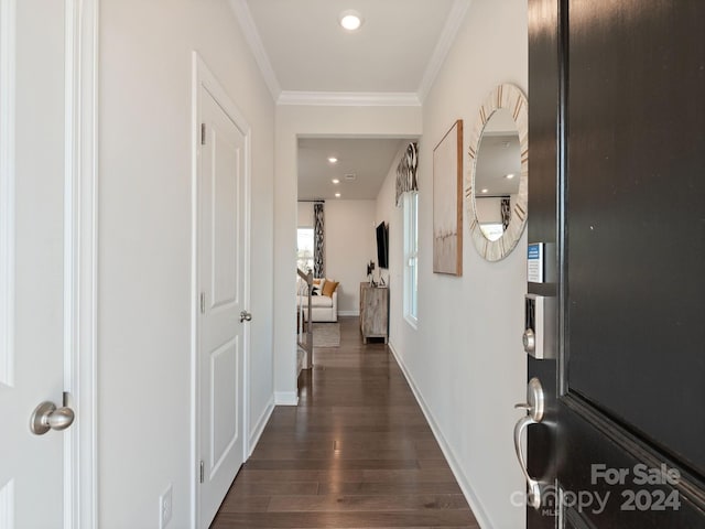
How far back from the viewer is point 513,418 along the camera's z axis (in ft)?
4.68

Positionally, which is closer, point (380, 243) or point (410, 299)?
point (410, 299)

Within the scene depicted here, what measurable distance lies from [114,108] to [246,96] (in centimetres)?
141

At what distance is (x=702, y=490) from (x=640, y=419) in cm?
10

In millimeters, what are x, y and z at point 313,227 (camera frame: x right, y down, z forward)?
(-911, -859, 8445)

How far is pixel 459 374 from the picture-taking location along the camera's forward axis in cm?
208

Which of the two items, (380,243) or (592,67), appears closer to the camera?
(592,67)

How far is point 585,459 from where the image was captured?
59 centimetres

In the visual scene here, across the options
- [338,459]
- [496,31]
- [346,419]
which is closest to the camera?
[496,31]

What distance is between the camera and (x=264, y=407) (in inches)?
110

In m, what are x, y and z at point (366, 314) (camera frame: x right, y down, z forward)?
(0.21, 0.78, 5.61)

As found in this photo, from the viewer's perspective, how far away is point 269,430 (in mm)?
2680

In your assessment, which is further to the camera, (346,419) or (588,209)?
(346,419)

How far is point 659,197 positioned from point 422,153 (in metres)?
2.88

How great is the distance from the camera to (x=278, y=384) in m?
3.18

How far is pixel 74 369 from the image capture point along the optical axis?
2.66ft

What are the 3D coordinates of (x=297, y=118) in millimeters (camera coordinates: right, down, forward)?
(-471, -1262, 3135)

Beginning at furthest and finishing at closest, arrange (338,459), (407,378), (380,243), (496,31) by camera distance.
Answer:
(380,243) > (407,378) > (338,459) > (496,31)

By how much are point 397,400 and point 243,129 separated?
2528 mm

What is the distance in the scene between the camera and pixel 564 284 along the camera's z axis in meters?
0.65

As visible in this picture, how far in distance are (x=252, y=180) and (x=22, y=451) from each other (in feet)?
6.35

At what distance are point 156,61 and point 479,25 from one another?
1498 millimetres

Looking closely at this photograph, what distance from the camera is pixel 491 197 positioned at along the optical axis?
1.67 metres
